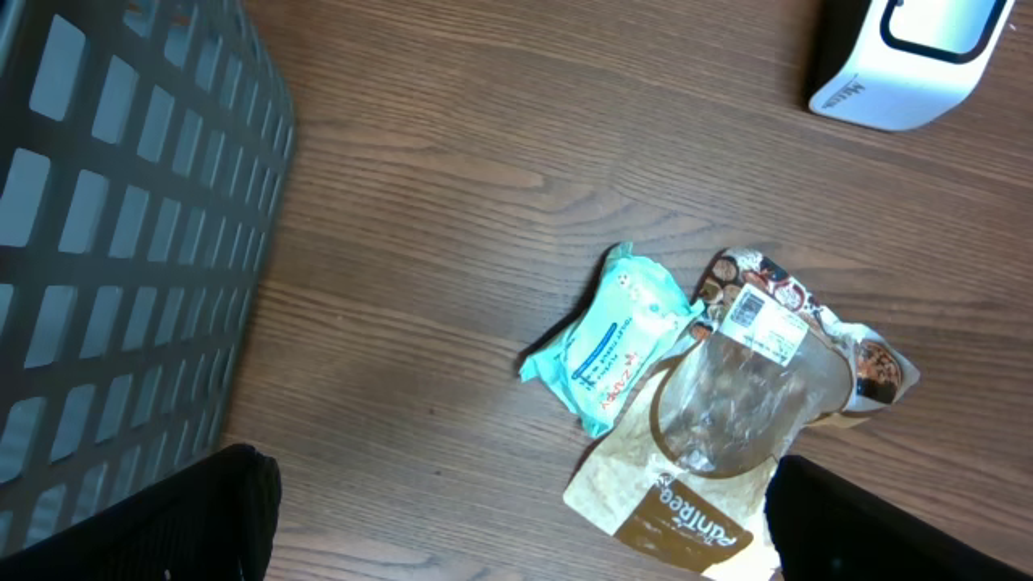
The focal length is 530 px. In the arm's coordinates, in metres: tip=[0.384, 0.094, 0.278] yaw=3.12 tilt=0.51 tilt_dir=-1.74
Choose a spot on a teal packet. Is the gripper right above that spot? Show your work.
Teal packet: at (593, 360)
Going straight down, the gripper lands at: (486, 357)
Error right in the picture ≈ 0.071 m
Error up in the picture ≈ 0.001 m
Picture right, in the arm's axes = (cos(yaw), sin(yaw)) = (cos(3.12), sin(3.12)) = (-1.000, 0.022)
Picture up, in the arm's axes = (-sin(yaw), cos(yaw)) = (-0.022, -1.000)
Move = error right × picture right + error up × picture up = 0.071 × (-1.000, 0.022) + 0.001 × (-0.022, -1.000) = (-0.071, 0.001) m
New position = tip + move = (0.384, 0.094) + (-0.071, 0.001) = (0.313, 0.095) m
Distance to move = √((-0.071)² + 0.001²) = 0.071 m
Lined up (within 0.02 m)? 0.071 ≥ 0.02, so no
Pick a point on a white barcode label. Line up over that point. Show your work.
White barcode label: at (762, 325)
Going straight down, the gripper lands at: (486, 357)
Error right in the picture ≈ 0.192 m
Error up in the picture ≈ 0.025 m
Picture right, in the arm's axes = (cos(yaw), sin(yaw)) = (cos(3.12), sin(3.12)) = (-1.000, 0.022)
Picture up, in the arm's axes = (-sin(yaw), cos(yaw)) = (-0.022, -1.000)
Move = error right × picture right + error up × picture up = 0.192 × (-1.000, 0.022) + 0.025 × (-0.022, -1.000) = (-0.193, -0.021) m
New position = tip + move = (0.384, 0.094) + (-0.193, -0.021) = (0.191, 0.073) m
Distance to move = √((-0.193)² + (-0.021)²) = 0.194 m
Lined up before the move (within 0.02 m)? 0.194 ≥ 0.02, so no
